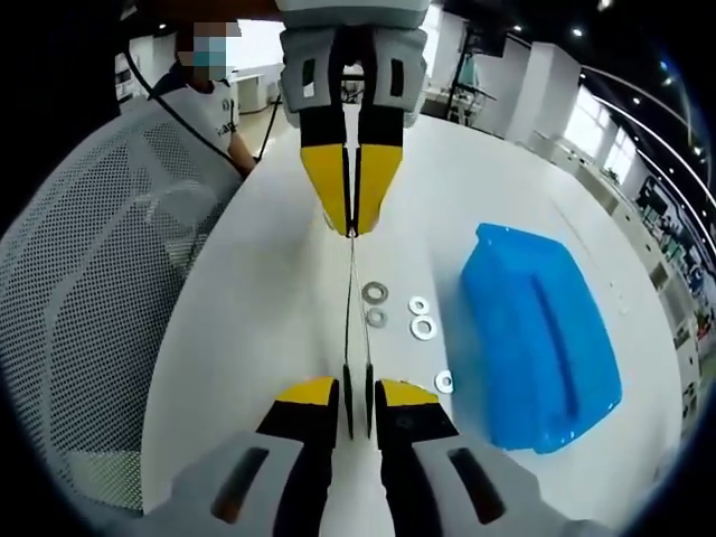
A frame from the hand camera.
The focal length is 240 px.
* **closer to camera (pixel [360, 223] vs pixel [487, 264]):** pixel [360, 223]
* **front-most of pixel [207, 250], pixel [533, 126]:** pixel [207, 250]
* **pixel [204, 105] range from camera:** 17.4 cm
